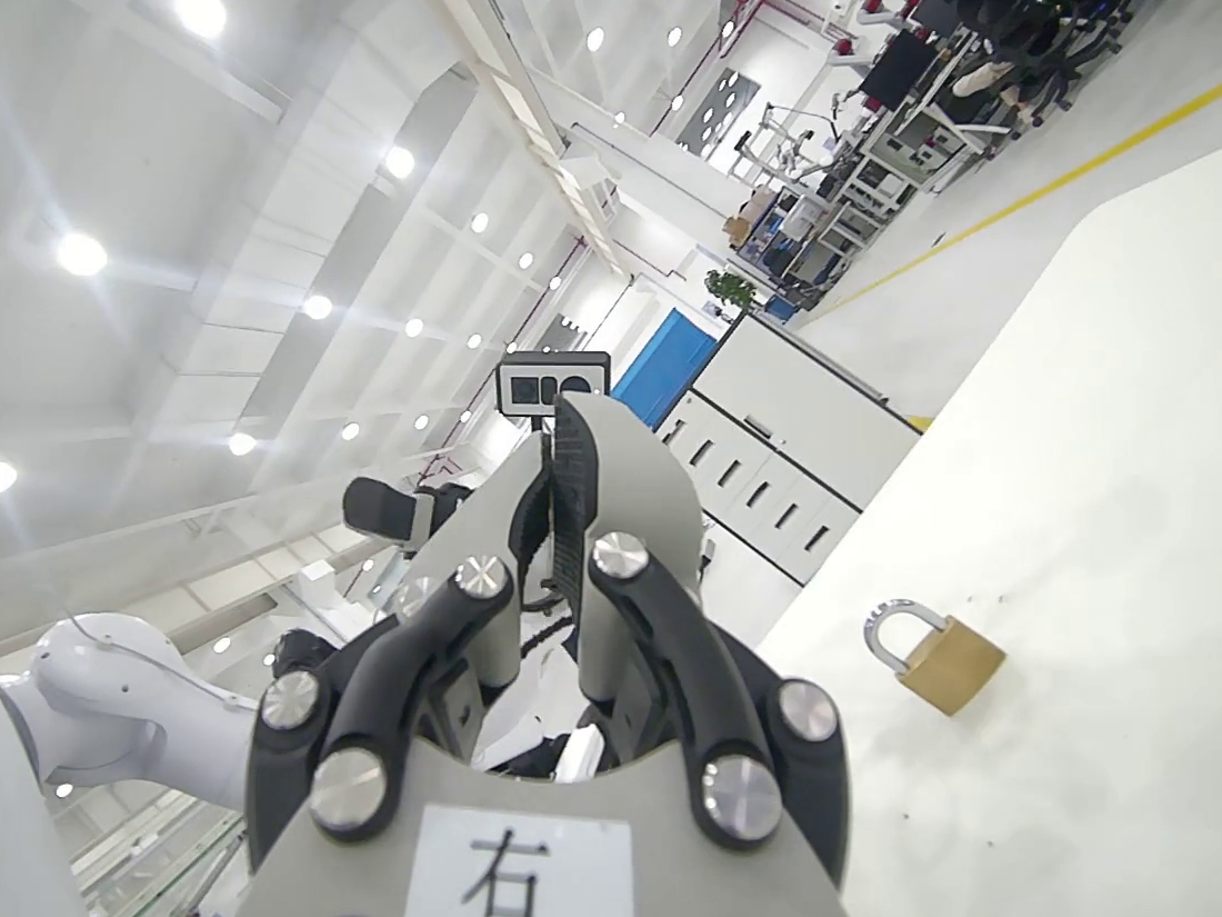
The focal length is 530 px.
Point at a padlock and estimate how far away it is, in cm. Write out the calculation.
Pixel: (950, 663)
Opposite edges: (904, 684), (950, 617)
Size in pixels = √((950 − 904)² + (684 − 617)²) = 81 px
Physical size ≈ 4.3 cm
Distance from the camera = focal length × physical size ÷ size in pixels = 530 × 4.3 ÷ 81 = 28.1 cm
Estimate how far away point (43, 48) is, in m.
2.001
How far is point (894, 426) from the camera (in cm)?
215.0
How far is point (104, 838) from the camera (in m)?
4.050
